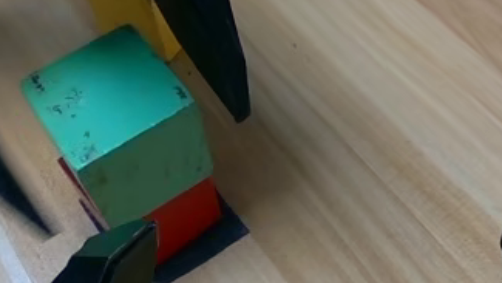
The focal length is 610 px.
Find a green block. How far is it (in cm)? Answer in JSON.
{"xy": [119, 122], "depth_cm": 18.4}
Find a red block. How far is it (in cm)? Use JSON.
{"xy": [183, 220], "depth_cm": 23.1}
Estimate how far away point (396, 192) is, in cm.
25.2
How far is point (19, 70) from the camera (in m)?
0.294
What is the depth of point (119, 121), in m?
0.185
